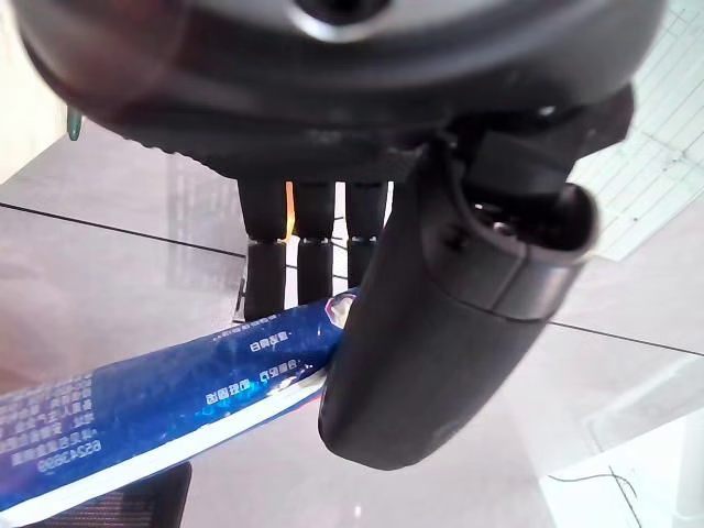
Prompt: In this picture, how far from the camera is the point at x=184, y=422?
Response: 6.9 centimetres

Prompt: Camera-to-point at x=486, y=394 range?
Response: 6.4 centimetres

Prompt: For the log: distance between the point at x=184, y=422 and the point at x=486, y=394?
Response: 6.1 centimetres

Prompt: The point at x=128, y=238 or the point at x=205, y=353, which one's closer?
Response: the point at x=205, y=353

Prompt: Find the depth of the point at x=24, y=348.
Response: 67.9 centimetres

